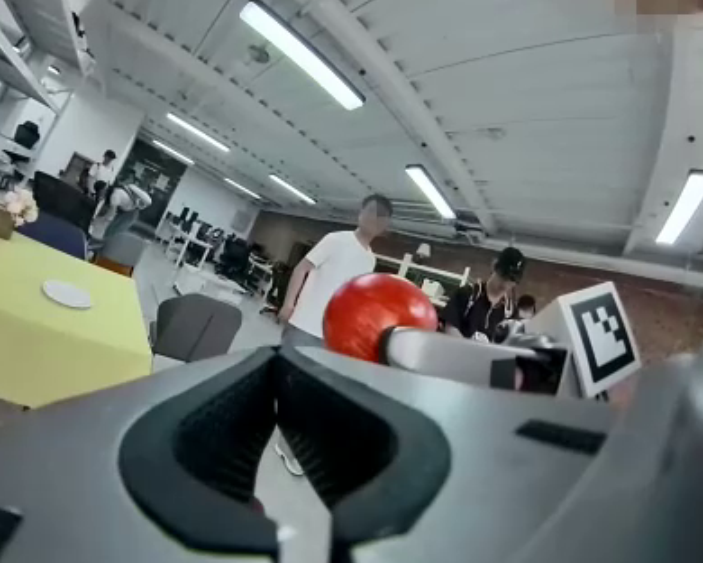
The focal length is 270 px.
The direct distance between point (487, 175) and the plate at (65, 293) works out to 3787 mm.
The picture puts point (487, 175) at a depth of 3112 mm.
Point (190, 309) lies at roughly 1164 mm from the camera.
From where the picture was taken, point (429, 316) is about 188 mm away.
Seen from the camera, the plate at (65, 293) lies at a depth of 501 mm.
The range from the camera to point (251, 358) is 100 mm.
